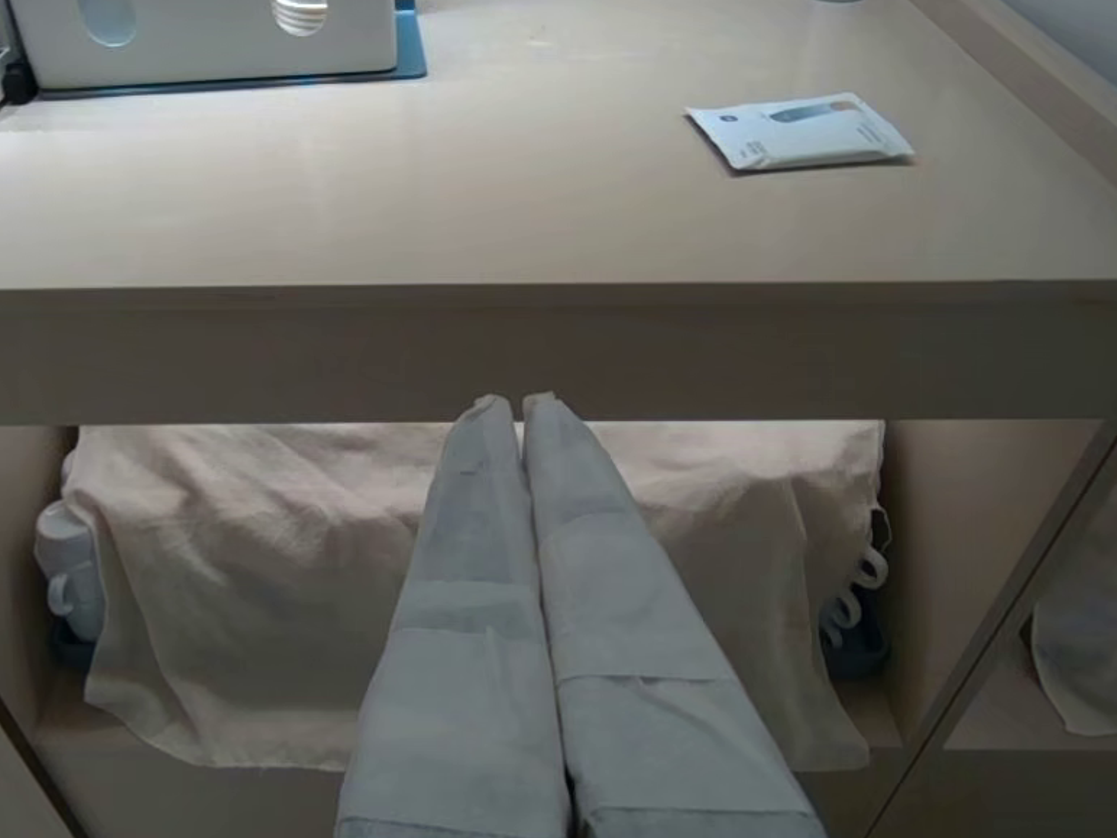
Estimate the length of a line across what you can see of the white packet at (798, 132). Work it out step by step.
Actual size: about 12.4 cm
Edges: (710, 140), (890, 124)
Size in the image = sqrt((890 - 710)^2 + (140 - 124)^2) = 181 px
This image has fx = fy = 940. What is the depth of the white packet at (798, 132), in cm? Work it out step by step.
Depth = focal length * actual size / size in the image = 940 * 12.4 / 181 = 64.4 cm
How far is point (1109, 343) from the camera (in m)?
0.53
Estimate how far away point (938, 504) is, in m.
0.79
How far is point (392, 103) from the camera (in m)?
0.70
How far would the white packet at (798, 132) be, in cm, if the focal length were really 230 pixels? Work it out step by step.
Depth = focal length * actual size / size in the image = 230 * 12.4 / 181 = 15.8 cm
